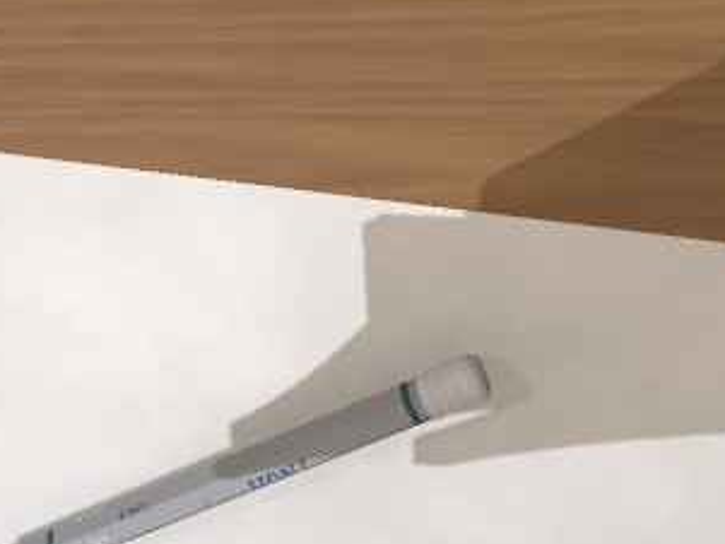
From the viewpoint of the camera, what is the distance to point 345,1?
16.7 centimetres

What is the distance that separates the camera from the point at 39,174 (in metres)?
0.183

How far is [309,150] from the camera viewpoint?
17.6 cm

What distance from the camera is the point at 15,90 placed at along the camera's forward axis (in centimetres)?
17.8

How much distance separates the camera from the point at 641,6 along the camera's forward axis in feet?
0.532

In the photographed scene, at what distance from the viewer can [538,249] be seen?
17.7 centimetres

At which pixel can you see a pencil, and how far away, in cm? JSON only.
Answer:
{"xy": [246, 470], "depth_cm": 19.0}

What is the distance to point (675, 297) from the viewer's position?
0.178 meters

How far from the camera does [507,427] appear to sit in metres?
0.190
